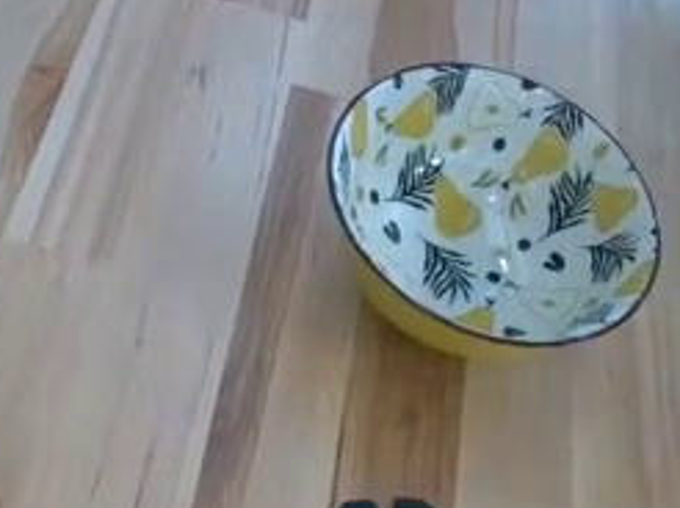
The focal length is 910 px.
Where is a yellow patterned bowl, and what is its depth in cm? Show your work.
Location: (487, 205)
Opposite edges: (438, 61), (548, 347)
Apparent size = √((548 − 438)² + (347 − 61)²) = 306 px
Real size ≈ 11.2 cm
Distance = focal length × real size ÷ apparent size = 910 × 11.2 ÷ 306 = 33.3 cm
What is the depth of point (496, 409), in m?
0.334
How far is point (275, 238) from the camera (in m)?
0.348
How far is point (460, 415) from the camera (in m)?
0.330
